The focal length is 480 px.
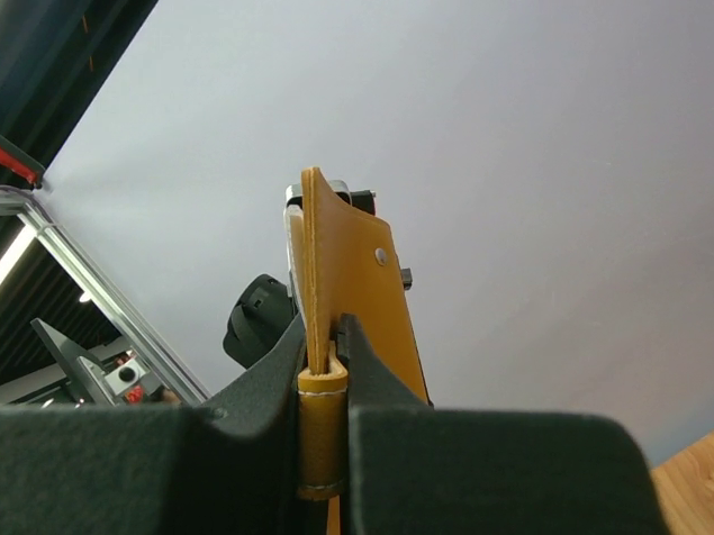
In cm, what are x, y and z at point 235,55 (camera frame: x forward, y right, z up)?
(68.5, -17.4, 30.4)

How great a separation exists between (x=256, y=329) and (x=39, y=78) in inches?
93.76

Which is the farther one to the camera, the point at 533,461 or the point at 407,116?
the point at 407,116

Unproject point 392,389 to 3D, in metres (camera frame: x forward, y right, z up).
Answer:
(0.089, 0.007, -0.022)

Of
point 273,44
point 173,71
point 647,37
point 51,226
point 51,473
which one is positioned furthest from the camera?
point 51,226

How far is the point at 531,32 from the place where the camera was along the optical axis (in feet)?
1.937

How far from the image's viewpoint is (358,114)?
0.658 metres

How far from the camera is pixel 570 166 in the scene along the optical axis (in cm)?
60.3

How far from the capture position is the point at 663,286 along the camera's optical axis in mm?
597

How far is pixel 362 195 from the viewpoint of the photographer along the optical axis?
312 mm

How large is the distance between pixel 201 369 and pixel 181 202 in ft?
0.882

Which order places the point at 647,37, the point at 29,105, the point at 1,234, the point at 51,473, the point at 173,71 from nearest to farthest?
the point at 51,473 < the point at 647,37 < the point at 173,71 < the point at 29,105 < the point at 1,234

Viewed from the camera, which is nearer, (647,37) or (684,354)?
(647,37)

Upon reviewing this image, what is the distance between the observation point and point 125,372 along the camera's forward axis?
765mm

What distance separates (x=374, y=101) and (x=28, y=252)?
10.952 ft

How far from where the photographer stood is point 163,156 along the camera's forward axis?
74.2 cm

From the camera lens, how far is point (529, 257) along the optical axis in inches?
24.91

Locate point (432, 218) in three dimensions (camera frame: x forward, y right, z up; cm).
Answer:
(65.6, 10.1, 6.6)

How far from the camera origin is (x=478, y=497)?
0.101ft

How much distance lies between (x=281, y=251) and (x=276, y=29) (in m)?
0.310

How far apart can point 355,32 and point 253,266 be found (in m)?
0.361

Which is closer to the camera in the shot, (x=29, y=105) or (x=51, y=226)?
(x=51, y=226)

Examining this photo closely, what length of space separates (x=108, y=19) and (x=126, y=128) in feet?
6.258
